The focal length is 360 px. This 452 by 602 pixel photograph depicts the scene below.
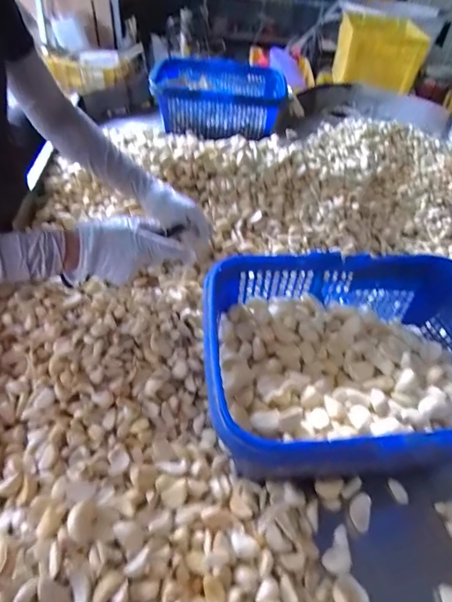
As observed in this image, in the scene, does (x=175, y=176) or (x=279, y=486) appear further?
(x=175, y=176)

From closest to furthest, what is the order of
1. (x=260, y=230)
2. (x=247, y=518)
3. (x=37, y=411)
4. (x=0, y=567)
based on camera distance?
(x=0, y=567) → (x=247, y=518) → (x=37, y=411) → (x=260, y=230)

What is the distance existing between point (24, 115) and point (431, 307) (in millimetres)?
707

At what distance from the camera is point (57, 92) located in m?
0.55

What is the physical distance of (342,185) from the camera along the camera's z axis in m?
0.72

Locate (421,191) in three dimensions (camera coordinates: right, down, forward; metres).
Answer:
(0.477, -0.268, 0.886)

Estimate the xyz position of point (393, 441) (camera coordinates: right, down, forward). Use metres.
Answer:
(0.132, 0.111, 0.286)

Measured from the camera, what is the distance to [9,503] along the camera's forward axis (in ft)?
1.23

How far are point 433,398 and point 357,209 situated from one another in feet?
1.44

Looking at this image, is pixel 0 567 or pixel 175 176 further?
pixel 175 176

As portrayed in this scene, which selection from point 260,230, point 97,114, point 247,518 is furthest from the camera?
point 97,114

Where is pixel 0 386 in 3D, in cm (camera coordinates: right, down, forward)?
(-27.7, 10.5, 44.5)

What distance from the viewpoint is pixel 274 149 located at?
74.9 centimetres

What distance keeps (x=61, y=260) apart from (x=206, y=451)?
29.0 centimetres

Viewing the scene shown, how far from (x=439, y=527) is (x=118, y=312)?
487 millimetres

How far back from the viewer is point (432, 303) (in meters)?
0.50

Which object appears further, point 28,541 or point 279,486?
point 279,486

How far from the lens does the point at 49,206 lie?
2.320 ft

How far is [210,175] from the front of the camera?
2.414 feet

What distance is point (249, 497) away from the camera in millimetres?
396

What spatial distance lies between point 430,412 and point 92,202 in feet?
2.17

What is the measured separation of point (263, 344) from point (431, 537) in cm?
30.6

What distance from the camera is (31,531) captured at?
33.4 centimetres
